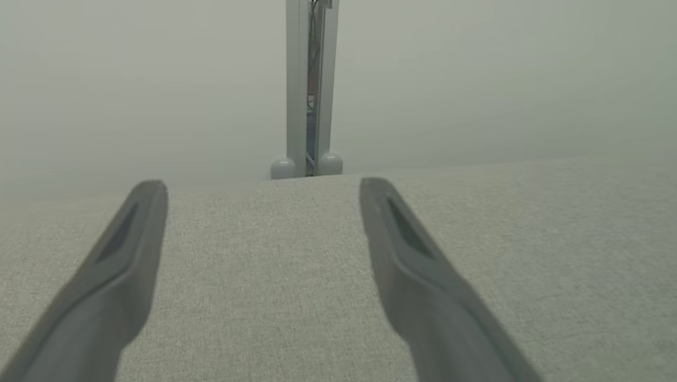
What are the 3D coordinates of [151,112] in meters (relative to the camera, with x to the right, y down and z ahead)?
(-0.272, -0.115, 0.668)

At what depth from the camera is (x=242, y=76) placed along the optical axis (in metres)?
0.671

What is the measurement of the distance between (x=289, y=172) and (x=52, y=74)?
37.5 cm

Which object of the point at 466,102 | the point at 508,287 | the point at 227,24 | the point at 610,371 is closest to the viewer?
the point at 610,371

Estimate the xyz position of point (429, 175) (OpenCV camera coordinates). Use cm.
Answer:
(9.0, -1.7, 50.2)

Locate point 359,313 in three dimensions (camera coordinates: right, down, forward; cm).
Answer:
(1.2, 7.6, 31.1)

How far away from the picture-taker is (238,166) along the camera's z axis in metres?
0.745

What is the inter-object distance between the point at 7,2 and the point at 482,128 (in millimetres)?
718

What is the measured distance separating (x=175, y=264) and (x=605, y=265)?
30.9cm

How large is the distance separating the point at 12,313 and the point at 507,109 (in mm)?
728

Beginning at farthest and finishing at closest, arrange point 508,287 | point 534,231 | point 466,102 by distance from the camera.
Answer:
1. point 466,102
2. point 534,231
3. point 508,287

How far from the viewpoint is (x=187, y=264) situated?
34.3 cm

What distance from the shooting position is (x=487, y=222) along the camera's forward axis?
410 mm

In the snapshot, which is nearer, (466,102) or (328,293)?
(328,293)

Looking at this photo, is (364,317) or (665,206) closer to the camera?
(364,317)

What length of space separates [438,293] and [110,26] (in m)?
0.648

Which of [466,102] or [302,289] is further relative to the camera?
[466,102]

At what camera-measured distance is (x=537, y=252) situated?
0.380 metres

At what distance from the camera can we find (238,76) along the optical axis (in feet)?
2.197

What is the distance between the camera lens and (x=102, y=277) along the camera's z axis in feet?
0.250

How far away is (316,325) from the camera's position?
0.985ft

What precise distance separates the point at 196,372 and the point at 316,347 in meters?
0.070

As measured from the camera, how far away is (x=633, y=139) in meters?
0.862
